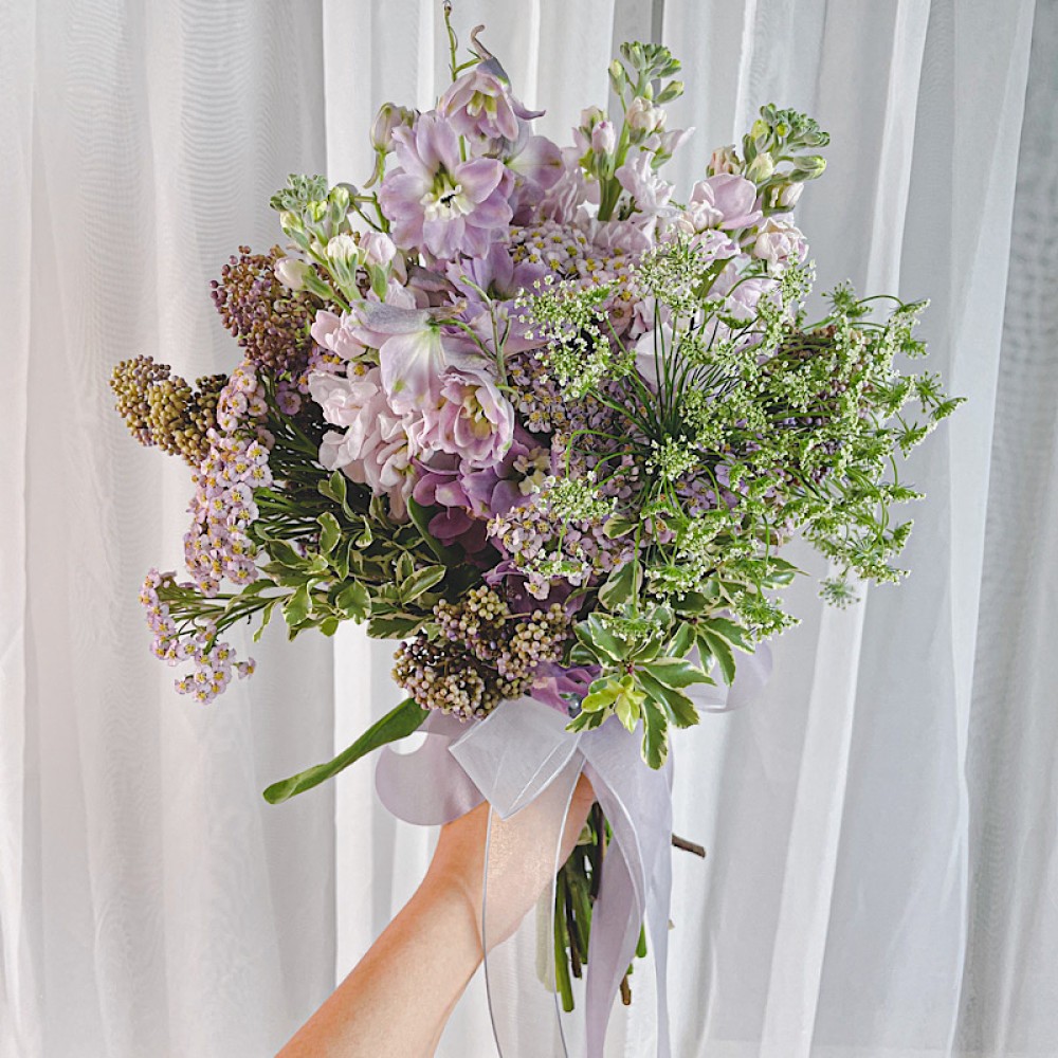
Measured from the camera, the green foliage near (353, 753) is 0.69 m away.
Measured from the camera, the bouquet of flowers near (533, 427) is 0.62 m away.
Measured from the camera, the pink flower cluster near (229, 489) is 0.63 m away.
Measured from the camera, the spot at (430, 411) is 0.60 m away.
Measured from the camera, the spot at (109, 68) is 0.83 m away.
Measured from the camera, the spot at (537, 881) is 0.67 m away.
